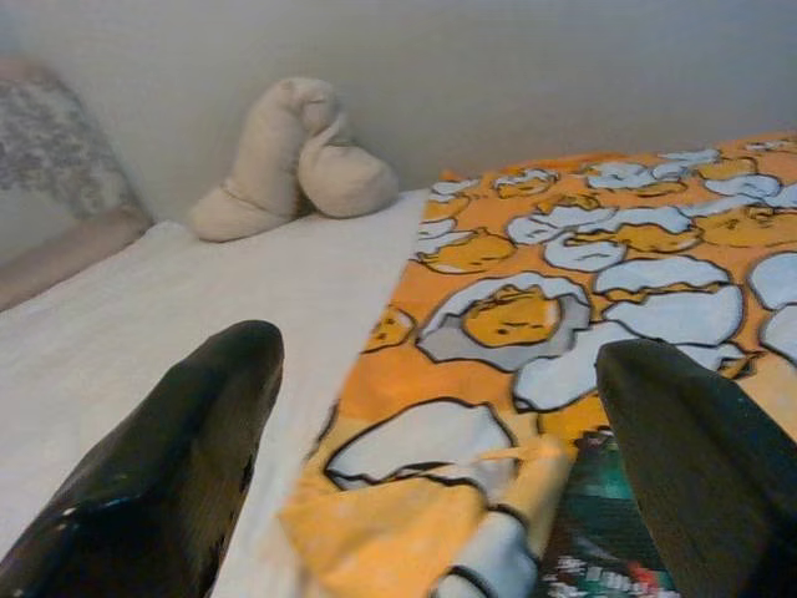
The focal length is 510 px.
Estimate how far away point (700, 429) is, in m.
0.069
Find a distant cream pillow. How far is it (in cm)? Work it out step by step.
Location: (293, 155)
Edges: (271, 86), (296, 216)
Apparent size = sqrt((296 - 271)^2 + (216 - 86)^2) = 132 px
Actual size: about 27.2 cm
Distance from the camera = focal length * actual size / apparent size = 510 * 27.2 / 132 = 105.1 cm
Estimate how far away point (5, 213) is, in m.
1.008
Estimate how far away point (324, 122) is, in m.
1.046
